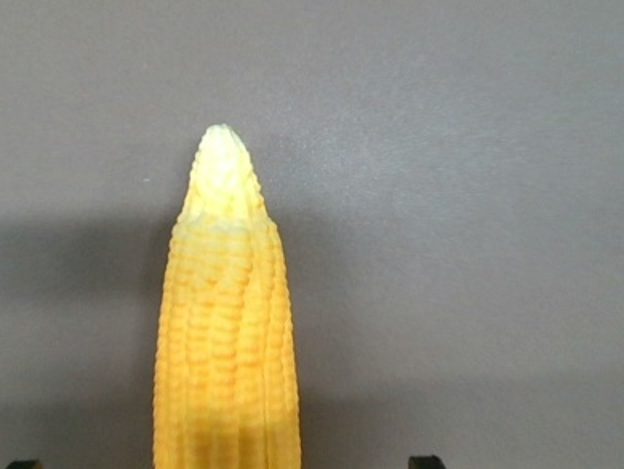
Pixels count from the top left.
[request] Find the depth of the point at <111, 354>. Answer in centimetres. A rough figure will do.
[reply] Estimated at 22 cm.
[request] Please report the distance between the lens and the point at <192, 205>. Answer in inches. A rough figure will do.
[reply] Close to 8 in.
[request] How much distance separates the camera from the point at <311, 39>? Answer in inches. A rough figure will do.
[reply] I'd estimate 8 in.
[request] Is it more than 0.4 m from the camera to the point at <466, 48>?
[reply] no
